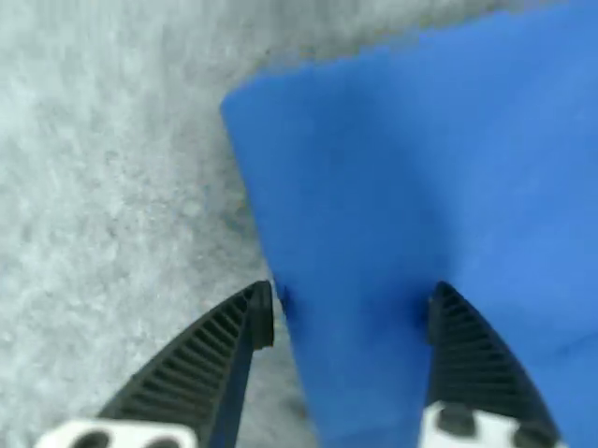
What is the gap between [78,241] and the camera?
144 millimetres

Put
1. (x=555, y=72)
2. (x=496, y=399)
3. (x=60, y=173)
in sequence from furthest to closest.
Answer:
(x=60, y=173), (x=555, y=72), (x=496, y=399)

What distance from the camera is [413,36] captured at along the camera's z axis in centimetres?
13.8

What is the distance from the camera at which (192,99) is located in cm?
13.9

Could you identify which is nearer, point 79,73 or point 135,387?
point 135,387

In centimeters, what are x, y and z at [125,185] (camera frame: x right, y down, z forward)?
(-5.8, -1.3, 14.2)

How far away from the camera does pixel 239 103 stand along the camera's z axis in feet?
0.450

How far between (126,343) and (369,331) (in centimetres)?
8.3

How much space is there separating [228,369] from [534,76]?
0.377ft

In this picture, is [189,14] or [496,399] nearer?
[496,399]

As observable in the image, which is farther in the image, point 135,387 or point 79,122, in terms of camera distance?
point 79,122

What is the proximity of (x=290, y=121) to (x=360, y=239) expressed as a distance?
42 mm

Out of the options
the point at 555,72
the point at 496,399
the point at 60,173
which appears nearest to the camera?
the point at 496,399

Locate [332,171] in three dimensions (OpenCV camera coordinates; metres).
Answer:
(0.010, -0.016, 0.129)

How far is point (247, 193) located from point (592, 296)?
11.1cm

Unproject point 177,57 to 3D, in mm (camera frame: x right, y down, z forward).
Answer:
(-40, -54, 138)

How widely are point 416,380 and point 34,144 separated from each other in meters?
0.147

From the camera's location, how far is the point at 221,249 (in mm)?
143

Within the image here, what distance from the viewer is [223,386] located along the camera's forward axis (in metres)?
0.090

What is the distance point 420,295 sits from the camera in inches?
5.19

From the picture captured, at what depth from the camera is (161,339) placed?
0.147 meters

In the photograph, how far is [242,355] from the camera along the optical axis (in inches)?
4.21

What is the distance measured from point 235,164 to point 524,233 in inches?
3.65
